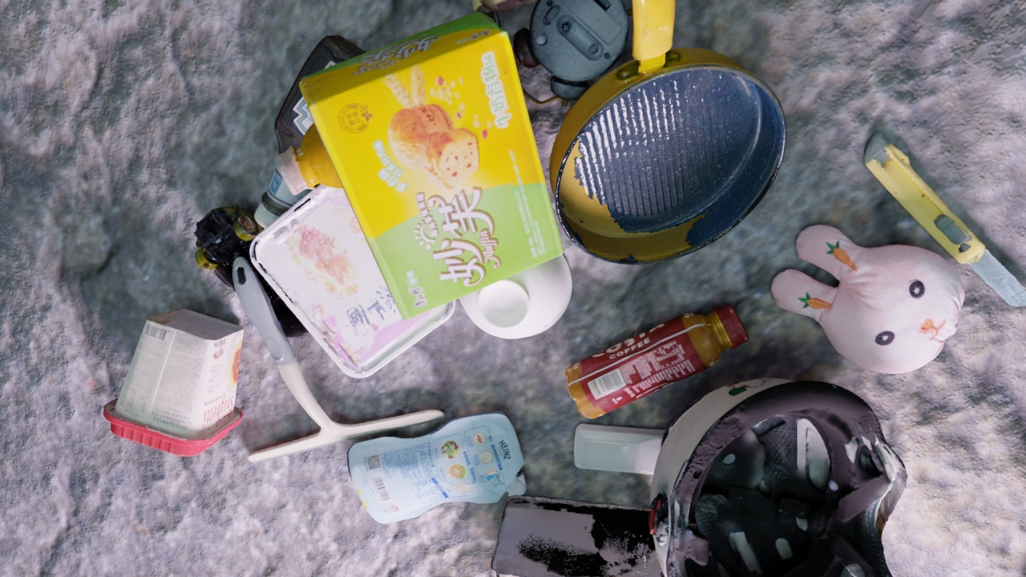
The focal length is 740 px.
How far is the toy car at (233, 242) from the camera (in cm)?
75.5
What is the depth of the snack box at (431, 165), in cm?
60.8
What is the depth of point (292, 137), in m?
0.680
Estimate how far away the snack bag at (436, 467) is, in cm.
80.5
